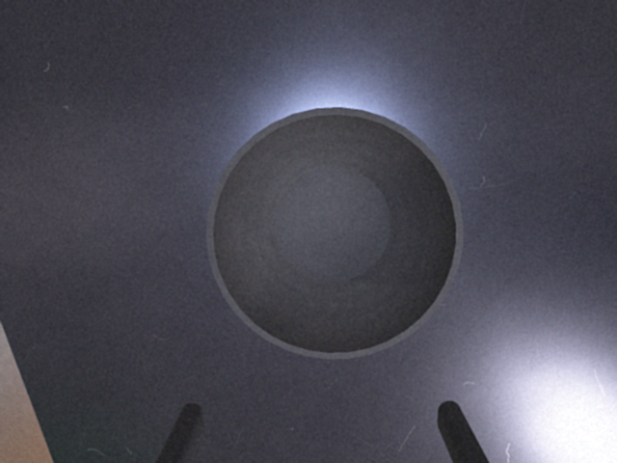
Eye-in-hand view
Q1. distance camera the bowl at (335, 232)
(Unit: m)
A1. approx. 0.237m

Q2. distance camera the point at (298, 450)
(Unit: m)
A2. approx. 0.264m

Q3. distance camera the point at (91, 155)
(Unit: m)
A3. approx. 0.240m

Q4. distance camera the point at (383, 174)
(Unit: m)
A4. approx. 0.226m

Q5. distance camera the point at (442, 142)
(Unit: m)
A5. approx. 0.231m

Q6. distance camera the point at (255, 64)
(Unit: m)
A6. approx. 0.228m

